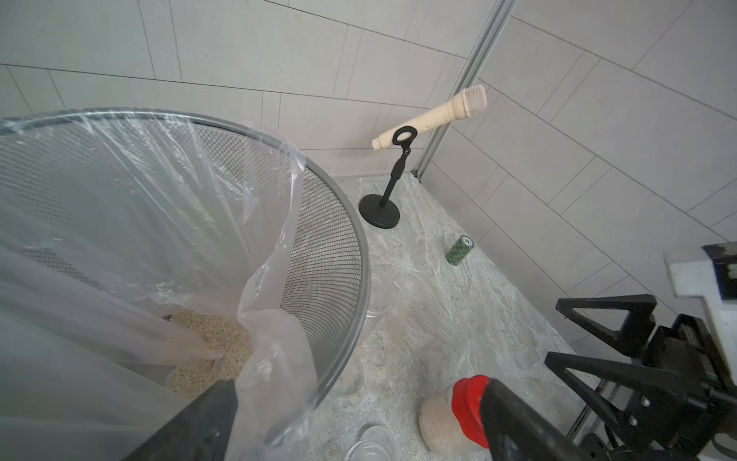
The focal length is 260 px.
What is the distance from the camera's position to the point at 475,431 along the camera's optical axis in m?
0.310

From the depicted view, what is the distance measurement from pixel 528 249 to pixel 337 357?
29.32 inches

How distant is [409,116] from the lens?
2.415 feet

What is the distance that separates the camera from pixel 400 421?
1.267 ft

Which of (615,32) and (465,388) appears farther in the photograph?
(615,32)

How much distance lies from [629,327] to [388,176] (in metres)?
0.633

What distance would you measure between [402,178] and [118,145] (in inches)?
28.13

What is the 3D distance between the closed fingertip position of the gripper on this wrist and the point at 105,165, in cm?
25.1

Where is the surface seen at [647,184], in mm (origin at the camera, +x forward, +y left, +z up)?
(502, -565, 105)

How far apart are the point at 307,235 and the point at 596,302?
0.335m

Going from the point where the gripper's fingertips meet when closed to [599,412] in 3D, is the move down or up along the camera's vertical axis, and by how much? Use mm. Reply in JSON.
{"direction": "down", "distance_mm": 88}

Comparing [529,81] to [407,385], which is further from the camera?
[529,81]

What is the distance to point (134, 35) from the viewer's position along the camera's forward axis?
14.83 inches

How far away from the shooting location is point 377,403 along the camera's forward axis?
39.1 cm

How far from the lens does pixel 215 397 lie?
0.082m

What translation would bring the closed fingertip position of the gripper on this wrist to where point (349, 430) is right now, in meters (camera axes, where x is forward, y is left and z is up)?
(0.263, 0.012, -0.196)

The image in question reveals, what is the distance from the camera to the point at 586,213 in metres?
0.586

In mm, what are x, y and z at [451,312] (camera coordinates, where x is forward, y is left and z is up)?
(545, -198, -141)

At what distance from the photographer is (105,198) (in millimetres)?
209

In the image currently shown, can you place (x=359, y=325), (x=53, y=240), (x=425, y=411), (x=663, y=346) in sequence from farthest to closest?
(x=425, y=411), (x=663, y=346), (x=53, y=240), (x=359, y=325)

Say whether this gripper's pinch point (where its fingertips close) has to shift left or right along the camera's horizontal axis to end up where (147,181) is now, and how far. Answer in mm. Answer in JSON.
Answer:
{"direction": "left", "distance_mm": 187}

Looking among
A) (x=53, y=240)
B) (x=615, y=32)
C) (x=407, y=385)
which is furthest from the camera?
(x=615, y=32)

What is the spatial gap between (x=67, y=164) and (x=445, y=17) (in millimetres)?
707

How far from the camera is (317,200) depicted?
0.237 m

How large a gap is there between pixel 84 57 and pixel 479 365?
2.583 feet

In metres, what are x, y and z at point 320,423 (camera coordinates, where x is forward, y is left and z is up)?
(0.352, 0.051, -0.232)

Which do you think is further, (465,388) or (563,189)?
(563,189)
